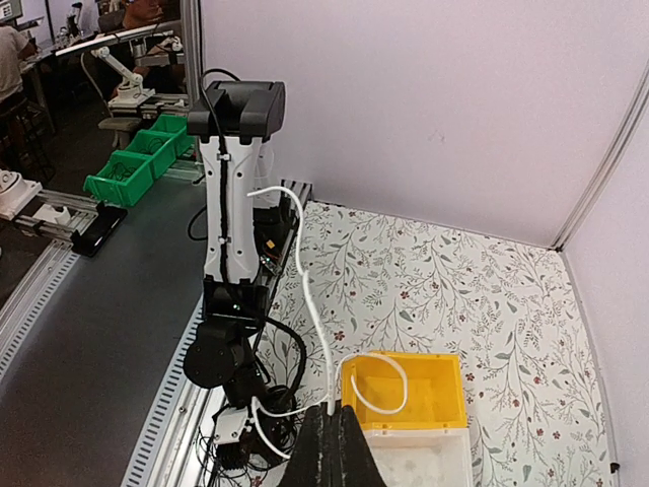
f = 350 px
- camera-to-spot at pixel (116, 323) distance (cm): 55
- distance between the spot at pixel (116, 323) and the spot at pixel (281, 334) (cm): 32
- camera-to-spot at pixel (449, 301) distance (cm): 67
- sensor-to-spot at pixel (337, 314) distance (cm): 63
